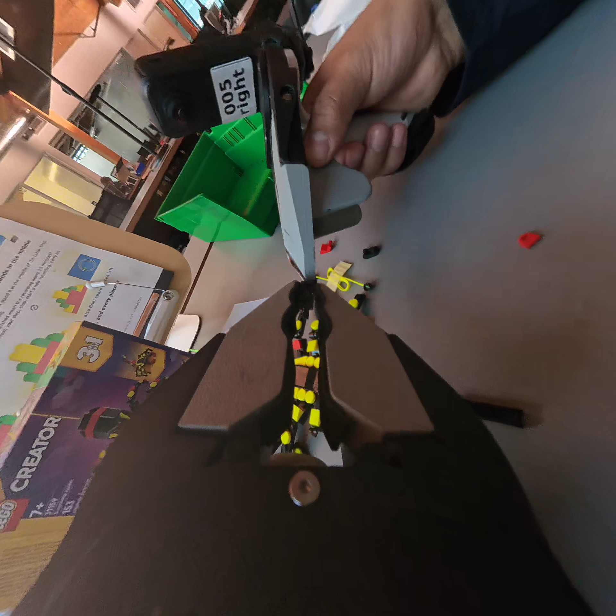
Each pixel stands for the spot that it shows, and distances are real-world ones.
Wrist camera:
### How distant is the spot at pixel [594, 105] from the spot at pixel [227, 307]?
about 374 millimetres

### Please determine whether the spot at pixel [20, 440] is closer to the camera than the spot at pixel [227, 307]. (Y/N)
Y

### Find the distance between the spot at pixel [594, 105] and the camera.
about 150 millimetres

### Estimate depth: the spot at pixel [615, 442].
about 98 millimetres

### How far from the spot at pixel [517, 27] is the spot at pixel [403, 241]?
about 150 millimetres

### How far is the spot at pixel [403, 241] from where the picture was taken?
about 204 millimetres

